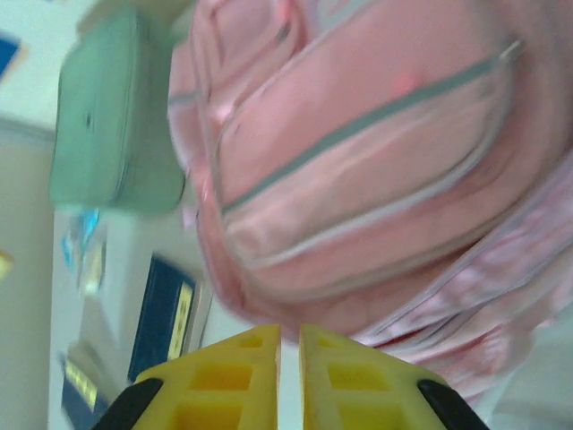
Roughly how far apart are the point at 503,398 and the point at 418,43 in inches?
9.23

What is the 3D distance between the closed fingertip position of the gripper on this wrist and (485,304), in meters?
0.14

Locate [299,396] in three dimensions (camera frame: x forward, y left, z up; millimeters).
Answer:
(319, -13, -165)

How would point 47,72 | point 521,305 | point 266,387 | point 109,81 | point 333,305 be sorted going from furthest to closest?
1. point 47,72
2. point 109,81
3. point 333,305
4. point 521,305
5. point 266,387

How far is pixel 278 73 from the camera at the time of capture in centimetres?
29.8

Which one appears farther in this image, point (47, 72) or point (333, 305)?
point (47, 72)

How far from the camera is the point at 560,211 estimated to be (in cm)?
17.2

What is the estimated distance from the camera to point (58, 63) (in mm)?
628

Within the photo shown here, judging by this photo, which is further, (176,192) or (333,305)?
(176,192)

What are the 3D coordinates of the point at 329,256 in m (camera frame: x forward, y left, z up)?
(0.242, -0.031, -0.029)

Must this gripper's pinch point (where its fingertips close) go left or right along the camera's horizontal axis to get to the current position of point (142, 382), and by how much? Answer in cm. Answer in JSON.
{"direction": "left", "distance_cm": 2.7}

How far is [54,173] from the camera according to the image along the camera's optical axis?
529mm

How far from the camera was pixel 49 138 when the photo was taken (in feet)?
2.69

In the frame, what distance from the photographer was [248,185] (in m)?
0.29

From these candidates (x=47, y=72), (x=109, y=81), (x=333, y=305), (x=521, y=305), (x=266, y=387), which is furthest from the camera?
(x=47, y=72)

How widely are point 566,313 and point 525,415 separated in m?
0.07

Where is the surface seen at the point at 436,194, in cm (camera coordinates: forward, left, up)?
(19.9, -8.6, 1.1)

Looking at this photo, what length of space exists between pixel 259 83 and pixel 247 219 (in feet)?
0.40

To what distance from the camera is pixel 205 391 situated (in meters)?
0.06

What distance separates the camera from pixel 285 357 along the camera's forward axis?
33.4 cm

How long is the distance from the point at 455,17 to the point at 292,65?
125mm

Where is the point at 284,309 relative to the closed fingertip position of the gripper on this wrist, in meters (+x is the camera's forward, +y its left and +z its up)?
(0.175, 0.002, -0.039)

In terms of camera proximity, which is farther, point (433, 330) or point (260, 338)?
point (433, 330)

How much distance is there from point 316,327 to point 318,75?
0.23m

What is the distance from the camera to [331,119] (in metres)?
0.26

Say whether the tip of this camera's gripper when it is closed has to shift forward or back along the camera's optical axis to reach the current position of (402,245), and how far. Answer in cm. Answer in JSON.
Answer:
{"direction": "forward", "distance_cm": 11.4}

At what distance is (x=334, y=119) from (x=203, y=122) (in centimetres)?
15.7
